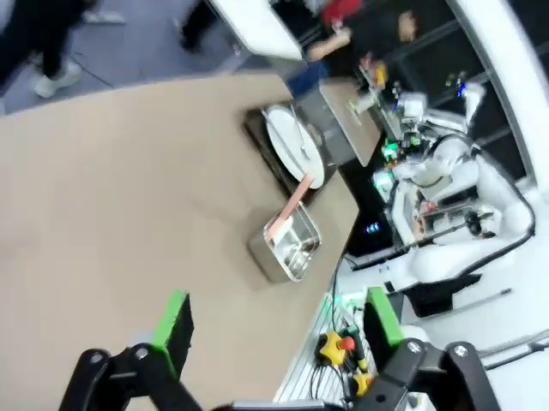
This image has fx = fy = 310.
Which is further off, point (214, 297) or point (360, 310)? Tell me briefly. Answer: Point (360, 310) sits farther back.
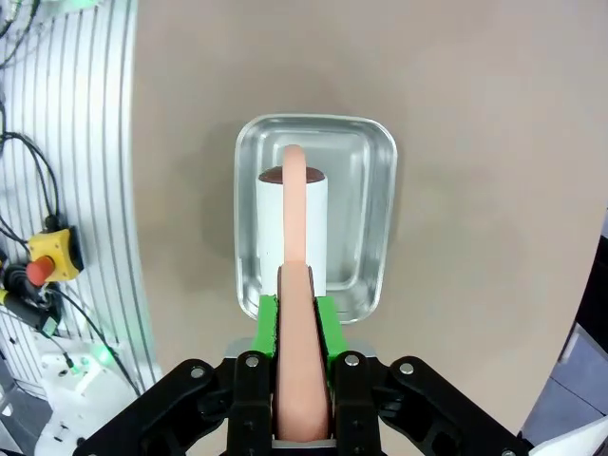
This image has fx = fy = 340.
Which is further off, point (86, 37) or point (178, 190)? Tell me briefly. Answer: Point (86, 37) sits farther back.
